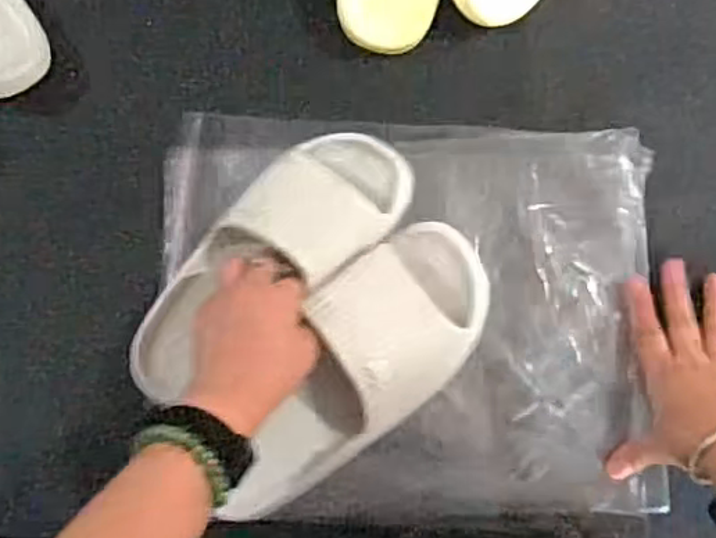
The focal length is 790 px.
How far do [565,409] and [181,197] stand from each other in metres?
0.356

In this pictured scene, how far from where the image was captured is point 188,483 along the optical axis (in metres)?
0.460

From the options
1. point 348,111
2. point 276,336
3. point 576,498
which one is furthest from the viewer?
point 348,111

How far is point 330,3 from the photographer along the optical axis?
2.175 ft

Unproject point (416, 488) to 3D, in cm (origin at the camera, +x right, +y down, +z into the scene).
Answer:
(4.6, 16.8, 61.6)

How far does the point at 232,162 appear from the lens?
66.8 centimetres

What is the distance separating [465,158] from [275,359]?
233 mm

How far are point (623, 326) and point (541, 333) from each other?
0.062 m

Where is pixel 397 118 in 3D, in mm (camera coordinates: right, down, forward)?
(35, -132, 688)

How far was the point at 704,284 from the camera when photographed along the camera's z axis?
0.618 metres

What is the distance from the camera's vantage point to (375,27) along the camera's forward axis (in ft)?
2.135

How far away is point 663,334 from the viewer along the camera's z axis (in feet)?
1.958

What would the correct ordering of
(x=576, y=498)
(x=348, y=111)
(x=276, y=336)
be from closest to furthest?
(x=276, y=336) → (x=576, y=498) → (x=348, y=111)

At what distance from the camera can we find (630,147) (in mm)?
621

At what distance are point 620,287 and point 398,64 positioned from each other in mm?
262

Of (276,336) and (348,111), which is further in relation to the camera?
(348,111)

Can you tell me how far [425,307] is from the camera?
597 mm

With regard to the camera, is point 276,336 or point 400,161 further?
point 400,161

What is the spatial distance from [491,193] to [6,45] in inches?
16.90

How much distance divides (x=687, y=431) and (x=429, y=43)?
372 millimetres

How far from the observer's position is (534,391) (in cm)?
62.9

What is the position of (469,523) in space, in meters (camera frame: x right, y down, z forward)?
(0.086, 0.194, 0.617)

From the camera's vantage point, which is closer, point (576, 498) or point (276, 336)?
point (276, 336)
